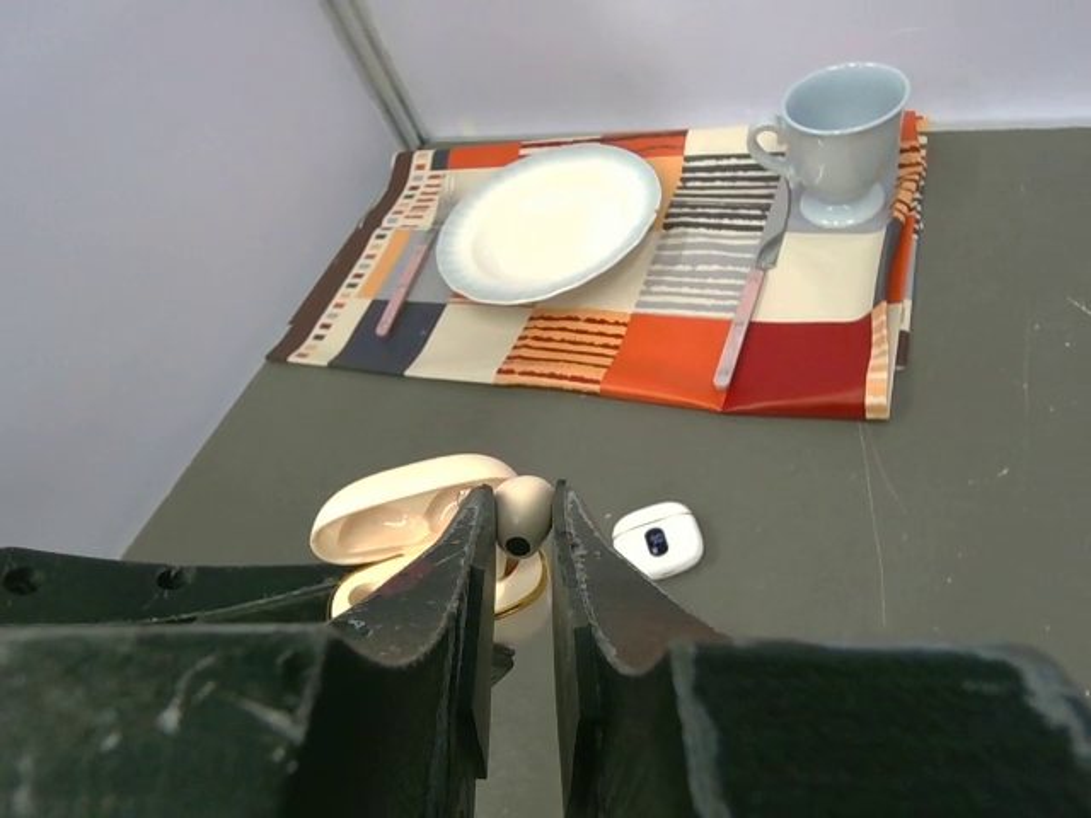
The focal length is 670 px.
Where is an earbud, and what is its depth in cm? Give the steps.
Position in the image: (524, 498)
Edges: (524, 476), (524, 558)
Size in the image = 558 - 476 = 82 px
True size ≈ 1.8 cm
Distance from the camera = focal length * true size / size in the image = 670 * 1.8 / 82 = 14.7 cm
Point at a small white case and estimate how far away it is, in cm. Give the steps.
Position in the image: (657, 537)
Edges: (645, 509), (672, 575)
Size in the image = sqrt((672 - 645)^2 + (575 - 509)^2) = 71 px
True size ≈ 4.3 cm
Distance from the camera = focal length * true size / size in the image = 670 * 4.3 / 71 = 40.6 cm
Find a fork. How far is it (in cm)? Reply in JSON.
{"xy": [387, 319], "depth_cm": 63.9}
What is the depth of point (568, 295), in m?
0.581
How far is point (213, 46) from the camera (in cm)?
61.9
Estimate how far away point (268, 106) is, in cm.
67.8
